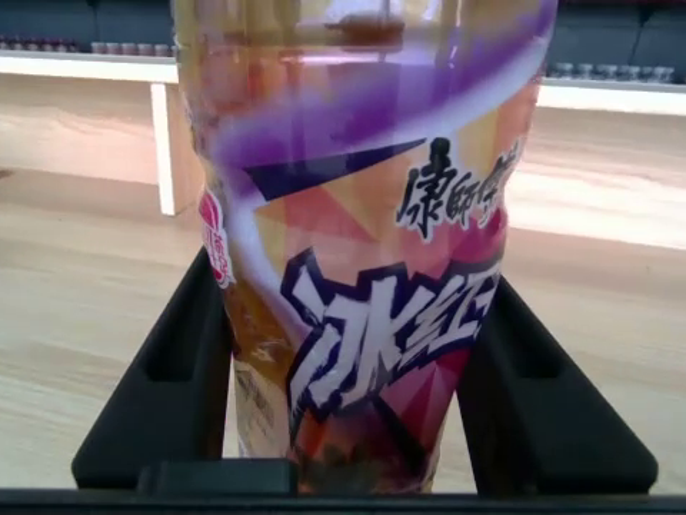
Of pixel 169,192 and pixel 500,464, the shallower in depth is pixel 500,464.
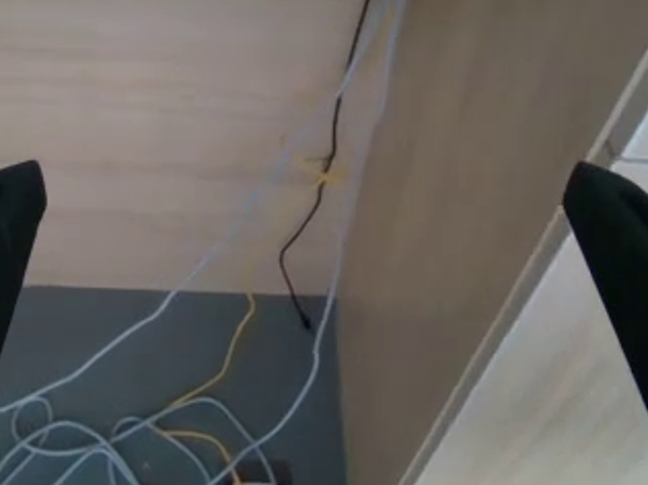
Of pixel 309,418 and pixel 552,42, the shallower in depth is pixel 552,42.
